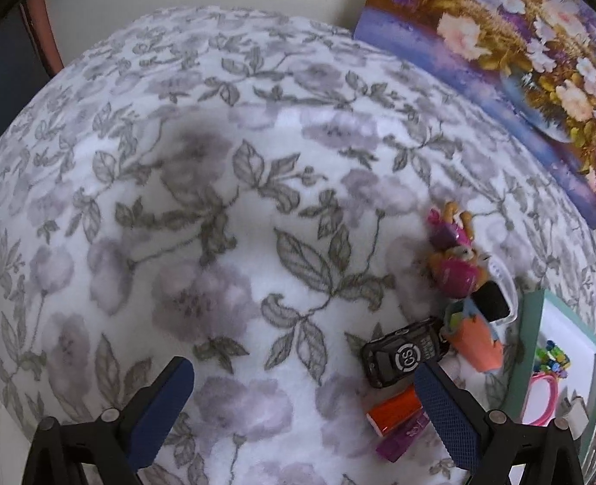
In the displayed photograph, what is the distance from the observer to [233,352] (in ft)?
0.514

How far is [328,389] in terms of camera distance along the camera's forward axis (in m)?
0.154

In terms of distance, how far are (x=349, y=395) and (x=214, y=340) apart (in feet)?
0.322

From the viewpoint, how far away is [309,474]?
0.129 metres

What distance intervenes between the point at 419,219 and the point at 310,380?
0.157 m

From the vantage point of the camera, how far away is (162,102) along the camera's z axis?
234 millimetres

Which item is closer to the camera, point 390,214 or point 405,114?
point 390,214

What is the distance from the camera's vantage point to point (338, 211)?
0.203 m

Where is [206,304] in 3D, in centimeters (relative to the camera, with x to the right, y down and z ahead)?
(-6.1, 4.0, 16.6)

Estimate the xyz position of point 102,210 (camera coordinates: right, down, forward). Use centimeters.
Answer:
(-16.6, -3.4, 18.1)

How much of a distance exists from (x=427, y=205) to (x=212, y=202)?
0.183 metres

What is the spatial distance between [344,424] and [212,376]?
9.6 centimetres

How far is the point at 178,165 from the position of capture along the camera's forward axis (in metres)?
0.203

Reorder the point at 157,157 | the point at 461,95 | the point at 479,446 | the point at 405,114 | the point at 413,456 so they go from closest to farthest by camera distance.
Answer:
the point at 479,446 < the point at 413,456 < the point at 157,157 < the point at 405,114 < the point at 461,95

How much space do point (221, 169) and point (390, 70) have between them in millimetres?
285

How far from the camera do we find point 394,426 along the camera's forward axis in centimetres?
13.0

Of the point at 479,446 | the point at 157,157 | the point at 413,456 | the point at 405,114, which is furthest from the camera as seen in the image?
the point at 405,114

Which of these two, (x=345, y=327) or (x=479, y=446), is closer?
(x=479, y=446)

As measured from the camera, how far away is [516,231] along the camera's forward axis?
0.221m

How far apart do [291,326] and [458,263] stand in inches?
4.95

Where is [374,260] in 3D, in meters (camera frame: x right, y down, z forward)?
(0.057, 0.013, 0.192)

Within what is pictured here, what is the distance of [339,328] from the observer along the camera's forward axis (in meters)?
0.171
